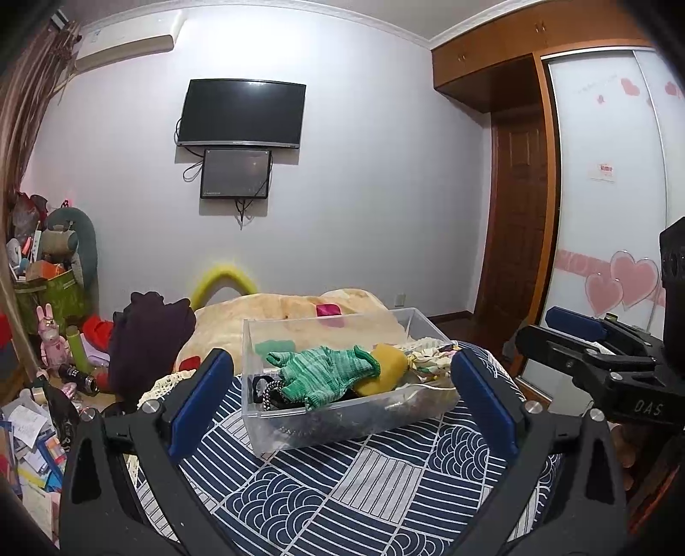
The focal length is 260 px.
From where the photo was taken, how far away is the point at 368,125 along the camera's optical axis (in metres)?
1.568

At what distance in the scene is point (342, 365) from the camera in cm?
25.5

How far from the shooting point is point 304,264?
165.9 cm

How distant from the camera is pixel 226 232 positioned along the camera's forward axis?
1.423 meters

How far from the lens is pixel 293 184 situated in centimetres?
150.1

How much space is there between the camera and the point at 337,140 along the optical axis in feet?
4.999

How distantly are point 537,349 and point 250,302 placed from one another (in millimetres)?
801

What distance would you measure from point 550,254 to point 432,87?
159.9 centimetres

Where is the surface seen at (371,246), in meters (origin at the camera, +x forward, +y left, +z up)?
(1.805, -0.197, 0.202)

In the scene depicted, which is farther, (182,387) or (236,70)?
(236,70)

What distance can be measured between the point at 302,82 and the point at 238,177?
2.487 feet

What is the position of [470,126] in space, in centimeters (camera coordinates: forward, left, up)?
(189.3, -114.8, 134.8)

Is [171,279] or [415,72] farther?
[415,72]

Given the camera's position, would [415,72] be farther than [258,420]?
Yes

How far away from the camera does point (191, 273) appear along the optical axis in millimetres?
1395

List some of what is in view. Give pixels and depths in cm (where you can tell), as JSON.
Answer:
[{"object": "clear plastic bin", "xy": [274, 428]}, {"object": "yellow sponge", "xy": [388, 368], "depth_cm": 26.1}, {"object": "wardrobe", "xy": [608, 171]}, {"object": "black-and-white cord", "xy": [270, 391]}, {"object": "beige blanket", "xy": [278, 312]}, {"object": "floral cloth", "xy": [428, 357], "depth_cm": 26.0}]

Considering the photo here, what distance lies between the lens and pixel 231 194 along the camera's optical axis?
131.7cm

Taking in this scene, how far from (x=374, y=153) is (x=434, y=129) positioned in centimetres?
62.1
